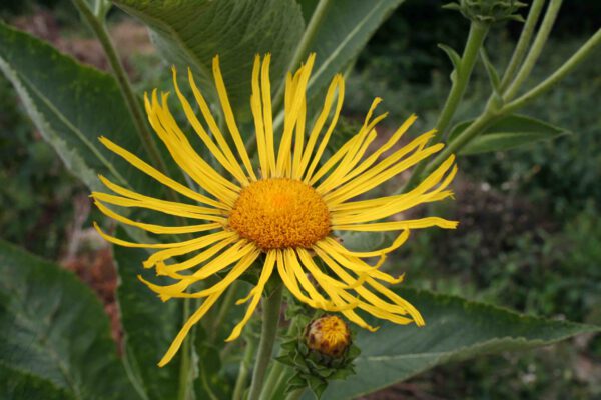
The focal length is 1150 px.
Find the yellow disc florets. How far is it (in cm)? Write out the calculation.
Location: (280, 214)
Endpoints: (231, 210), (329, 218)
Span in the image = √((329 - 231)² + (218 - 210)²) = 98 px
True span ≈ 2.1 cm
Depth = focal length · true span / span in the image = 1150 · 2.1 / 98 = 24.6 cm
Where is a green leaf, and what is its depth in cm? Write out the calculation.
Location: (507, 134)
Endpoints: (449, 141), (567, 131)
Span in the image = √((567 - 449)² + (141 - 131)²) = 118 px
True span ≈ 3.0 cm
Depth = focal length · true span / span in the image = 1150 · 3.0 / 118 = 29.2 cm
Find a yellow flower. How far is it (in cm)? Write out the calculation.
Location: (278, 204)
Endpoints: (95, 192), (456, 222)
Span in the image = √((456 - 95)² + (222 - 192)²) = 362 px
True span ≈ 7.9 cm
Depth = focal length · true span / span in the image = 1150 · 7.9 / 362 = 25.1 cm
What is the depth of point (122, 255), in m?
0.333
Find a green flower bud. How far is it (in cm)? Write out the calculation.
Location: (320, 354)
Endpoints: (287, 389), (346, 324)
Span in the image = √((346 - 287)² + (389 - 324)²) = 88 px
True span ≈ 1.8 cm
Depth = focal length · true span / span in the image = 1150 · 1.8 / 88 = 23.5 cm
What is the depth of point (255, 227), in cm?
24.2
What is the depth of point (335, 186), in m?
0.262
